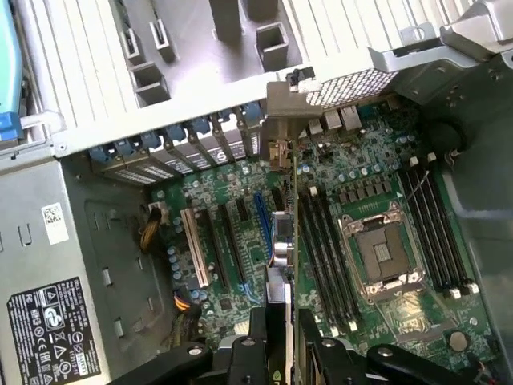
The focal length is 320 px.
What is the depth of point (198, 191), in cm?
36.0
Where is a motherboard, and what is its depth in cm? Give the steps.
Location: (385, 277)
Edge pixels: (176, 303), (456, 222)
Size in the image = √((456 − 176)² + (303 − 222)²) = 291 px
Actual size ≈ 31.6 cm
Depth = focal length × actual size ÷ size in the image = 320 × 31.6 ÷ 291 = 34.7 cm
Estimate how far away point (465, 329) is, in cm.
33.8
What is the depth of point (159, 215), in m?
0.301
